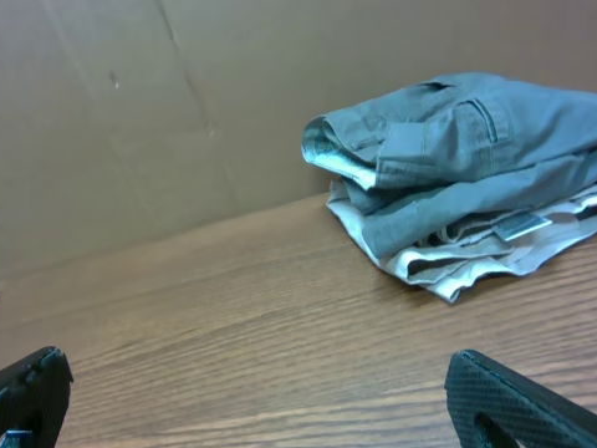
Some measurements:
The range from the camera to the surface at column 508, row 205 is 354 mm.
The surface at column 408, row 426 has a depth from the camera of 271 mm.
Seen from the camera, the surface at column 387, row 199 lies at a depth of 388 mm.
